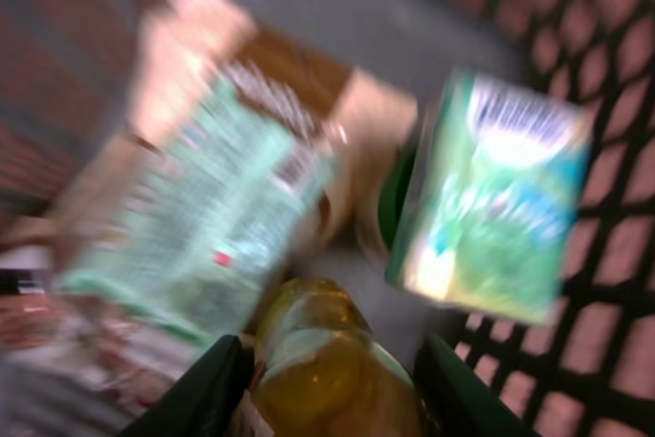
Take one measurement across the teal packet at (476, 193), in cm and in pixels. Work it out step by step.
Real span ≈ 5.4 cm
Edges: (413, 176), (572, 219)
Span in pixels = √((572 − 413)² + (219 − 176)²) = 165 px
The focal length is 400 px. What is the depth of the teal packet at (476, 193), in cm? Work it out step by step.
Distance = focal length × real span / span in pixels = 400 × 5.4 / 165 = 13.1 cm
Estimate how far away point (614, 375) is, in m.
0.13
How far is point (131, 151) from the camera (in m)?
0.20
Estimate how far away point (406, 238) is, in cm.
12.9
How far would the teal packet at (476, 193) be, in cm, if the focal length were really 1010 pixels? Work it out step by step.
Distance = focal length × real span / span in pixels = 1010 × 5.4 / 165 = 33.1 cm
